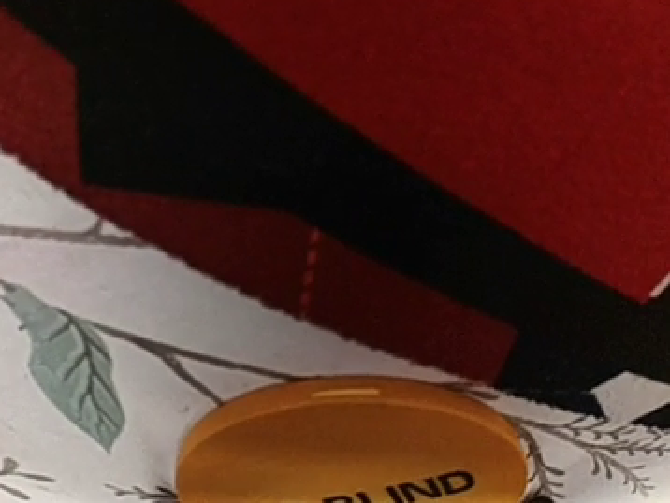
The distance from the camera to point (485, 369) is 7 cm.
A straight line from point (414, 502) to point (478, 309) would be 4 cm long.
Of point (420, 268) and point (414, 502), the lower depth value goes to point (420, 268).
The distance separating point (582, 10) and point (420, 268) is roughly 3 cm.
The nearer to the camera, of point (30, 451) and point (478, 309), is point (478, 309).
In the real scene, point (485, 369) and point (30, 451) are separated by 7 cm, point to point.
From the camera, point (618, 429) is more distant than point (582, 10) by 4 cm.
